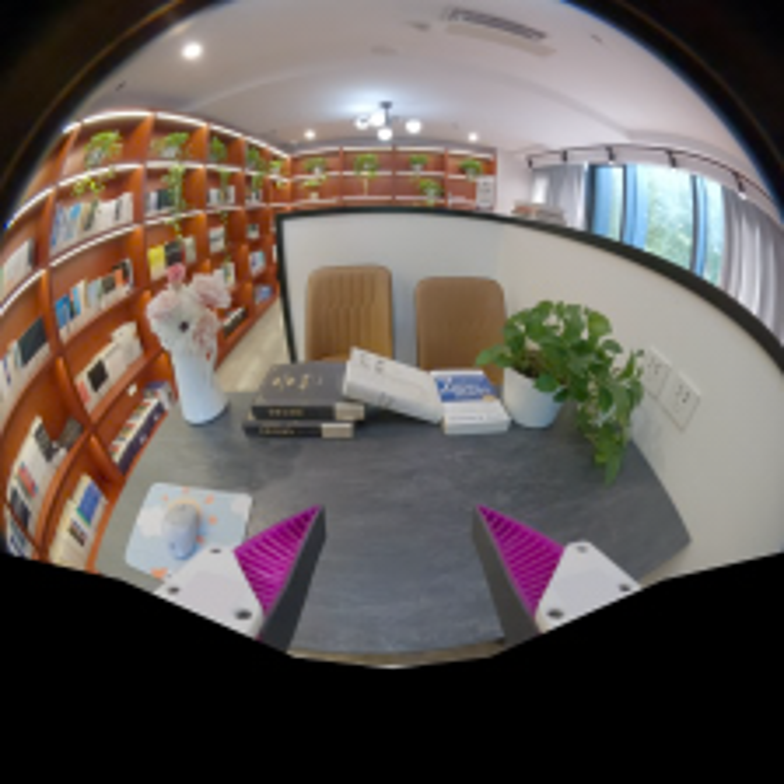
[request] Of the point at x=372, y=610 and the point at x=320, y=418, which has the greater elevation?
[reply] the point at x=320, y=418
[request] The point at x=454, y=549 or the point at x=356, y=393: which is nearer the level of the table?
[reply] the point at x=454, y=549
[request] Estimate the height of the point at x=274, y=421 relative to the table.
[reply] 0.032 m
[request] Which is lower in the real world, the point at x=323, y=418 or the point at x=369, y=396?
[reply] the point at x=323, y=418
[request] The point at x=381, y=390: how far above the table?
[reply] 0.086 m
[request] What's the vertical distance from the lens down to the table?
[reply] 0.422 m
